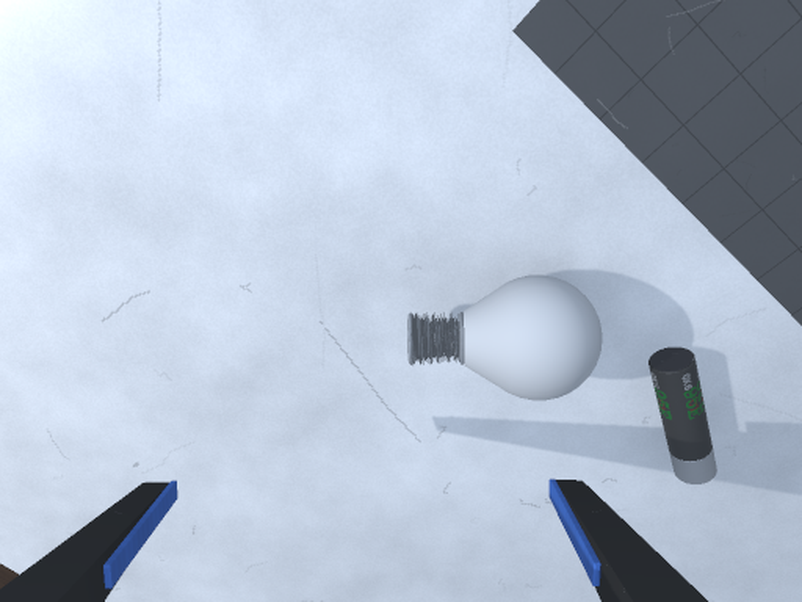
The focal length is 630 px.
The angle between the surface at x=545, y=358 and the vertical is 77°.
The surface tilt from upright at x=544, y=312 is 38°.
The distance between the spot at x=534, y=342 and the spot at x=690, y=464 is 8.8 cm.
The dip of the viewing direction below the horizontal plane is 62°.
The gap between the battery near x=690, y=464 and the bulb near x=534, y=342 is 2.5 cm.
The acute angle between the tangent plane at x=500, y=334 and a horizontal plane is 46°.
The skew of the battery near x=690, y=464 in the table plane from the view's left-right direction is 69°.
